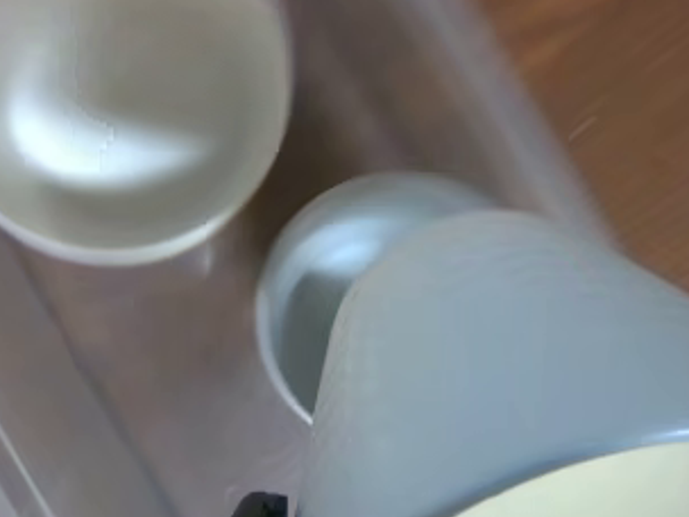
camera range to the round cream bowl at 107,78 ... 10 in
